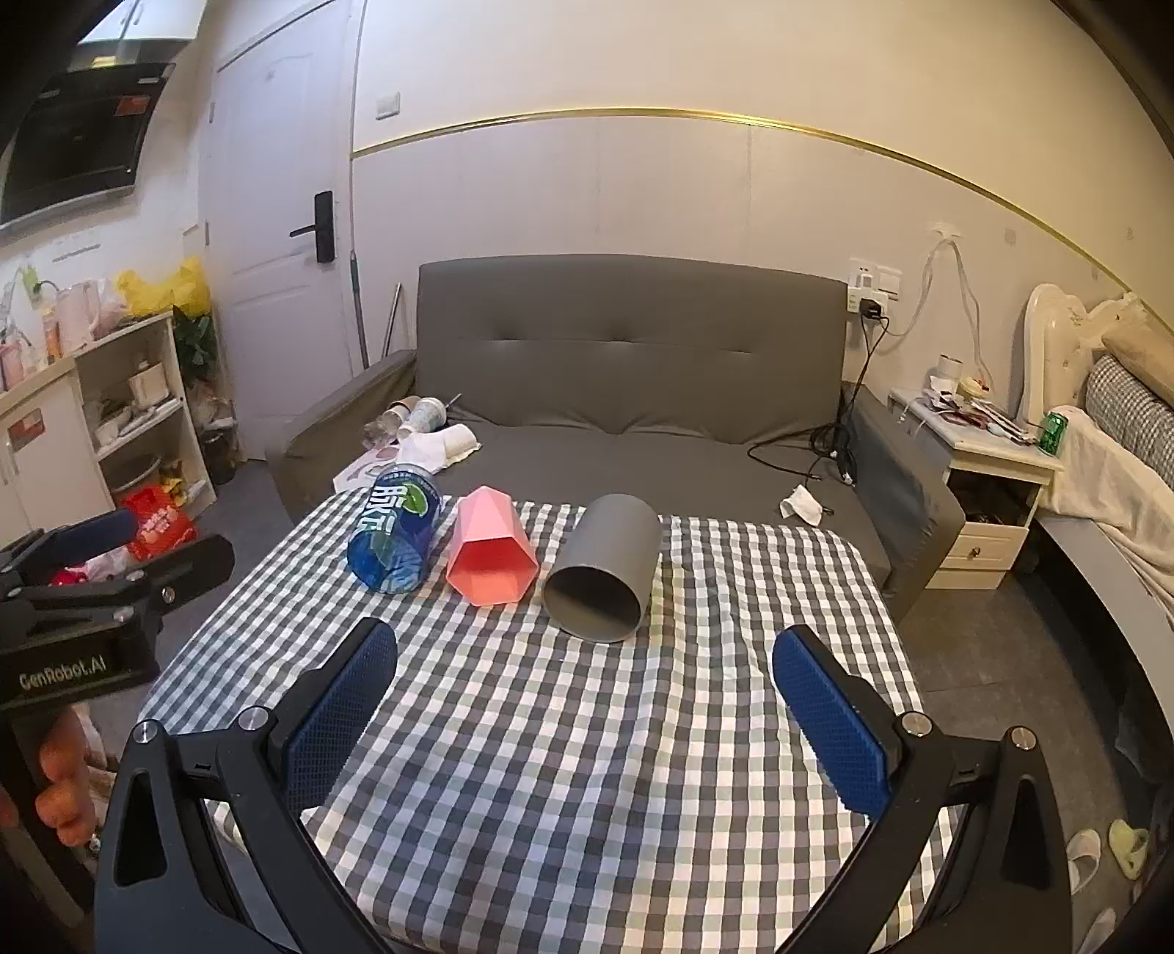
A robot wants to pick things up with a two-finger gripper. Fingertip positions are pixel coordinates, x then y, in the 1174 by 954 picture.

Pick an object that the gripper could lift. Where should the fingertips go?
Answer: [[445, 549], [536, 536]]

